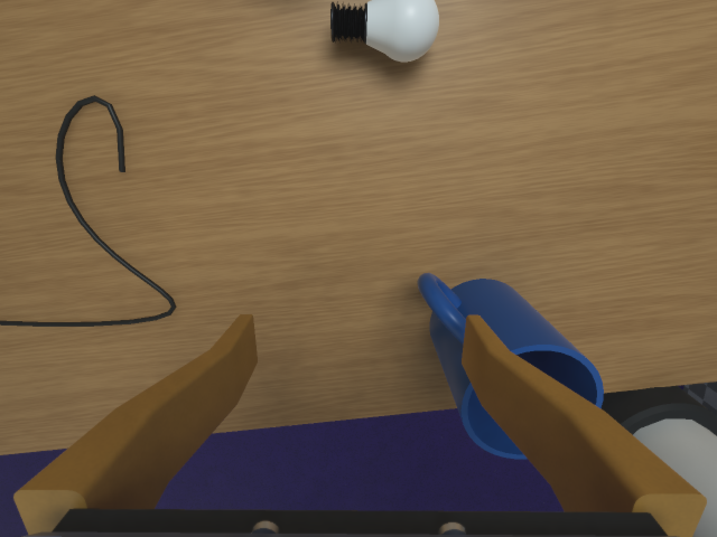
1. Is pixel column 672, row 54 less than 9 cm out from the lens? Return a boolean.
false
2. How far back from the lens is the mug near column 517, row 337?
16.7 cm
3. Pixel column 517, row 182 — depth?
21.5 cm
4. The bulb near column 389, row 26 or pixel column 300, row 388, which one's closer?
the bulb near column 389, row 26
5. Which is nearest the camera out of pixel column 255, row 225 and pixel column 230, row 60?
pixel column 230, row 60
